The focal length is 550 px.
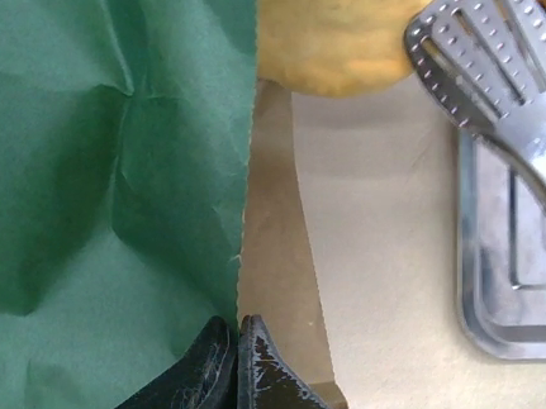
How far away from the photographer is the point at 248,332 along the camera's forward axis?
4.89 inches

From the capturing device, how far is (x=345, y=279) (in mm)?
311

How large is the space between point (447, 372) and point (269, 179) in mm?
157

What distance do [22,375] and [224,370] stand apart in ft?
0.596

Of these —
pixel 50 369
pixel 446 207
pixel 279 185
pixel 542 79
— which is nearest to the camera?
pixel 542 79

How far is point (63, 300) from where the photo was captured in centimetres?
24.1

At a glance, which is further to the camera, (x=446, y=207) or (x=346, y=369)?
(x=446, y=207)

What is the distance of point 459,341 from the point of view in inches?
12.70

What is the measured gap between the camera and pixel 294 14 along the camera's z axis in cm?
22.2

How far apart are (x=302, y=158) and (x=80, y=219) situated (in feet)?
0.422

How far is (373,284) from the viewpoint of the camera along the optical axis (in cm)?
31.4

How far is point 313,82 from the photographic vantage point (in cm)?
23.3

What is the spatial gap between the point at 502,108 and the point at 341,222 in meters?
0.135

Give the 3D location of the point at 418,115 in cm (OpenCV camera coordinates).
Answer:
(8.7, -5.3, 33.1)

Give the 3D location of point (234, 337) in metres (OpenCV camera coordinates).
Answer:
(-0.009, 0.030, 0.121)

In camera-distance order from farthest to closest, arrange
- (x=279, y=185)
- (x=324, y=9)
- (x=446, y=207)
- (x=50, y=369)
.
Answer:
(x=446, y=207)
(x=279, y=185)
(x=50, y=369)
(x=324, y=9)

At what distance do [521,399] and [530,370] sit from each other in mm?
19

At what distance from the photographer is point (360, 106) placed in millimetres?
323

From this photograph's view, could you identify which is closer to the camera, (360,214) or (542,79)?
(542,79)

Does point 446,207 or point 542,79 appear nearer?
point 542,79

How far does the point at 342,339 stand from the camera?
12.09 inches

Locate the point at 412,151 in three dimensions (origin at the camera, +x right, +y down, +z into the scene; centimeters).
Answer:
(8.3, -3.1, 32.8)

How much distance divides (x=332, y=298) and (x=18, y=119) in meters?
0.184
